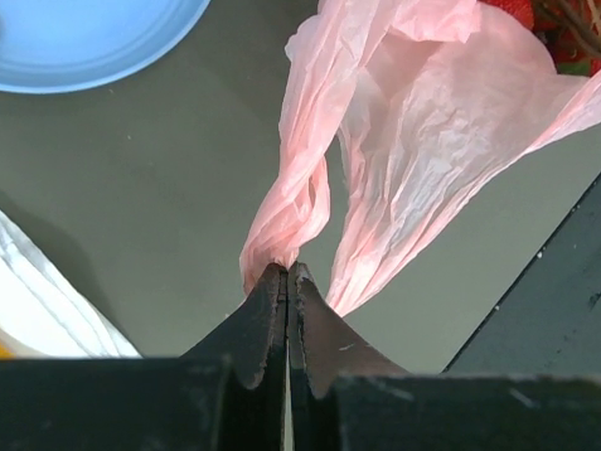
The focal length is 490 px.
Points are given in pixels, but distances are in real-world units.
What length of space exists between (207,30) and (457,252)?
0.732ft

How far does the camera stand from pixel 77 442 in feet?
0.10

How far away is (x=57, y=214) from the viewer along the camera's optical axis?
0.873 ft

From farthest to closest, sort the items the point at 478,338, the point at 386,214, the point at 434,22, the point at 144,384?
the point at 478,338 → the point at 434,22 → the point at 386,214 → the point at 144,384

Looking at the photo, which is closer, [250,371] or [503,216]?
[250,371]

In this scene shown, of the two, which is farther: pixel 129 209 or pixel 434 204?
pixel 129 209

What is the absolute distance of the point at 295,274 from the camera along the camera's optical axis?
13.8cm

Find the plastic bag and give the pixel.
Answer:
(430, 112)

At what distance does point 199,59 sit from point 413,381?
11.26 inches

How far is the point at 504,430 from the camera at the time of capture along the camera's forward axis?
0.107 ft

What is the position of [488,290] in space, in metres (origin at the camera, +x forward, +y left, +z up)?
(0.358, -0.135, -0.046)

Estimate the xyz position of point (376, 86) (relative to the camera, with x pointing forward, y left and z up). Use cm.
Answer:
(19.4, -3.0, 5.5)

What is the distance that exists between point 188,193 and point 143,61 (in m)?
0.08

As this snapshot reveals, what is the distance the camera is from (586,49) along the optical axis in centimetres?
28.6

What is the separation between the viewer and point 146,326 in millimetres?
282

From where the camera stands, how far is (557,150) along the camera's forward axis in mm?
378

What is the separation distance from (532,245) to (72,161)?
32.0 centimetres

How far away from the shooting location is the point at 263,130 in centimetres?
30.3
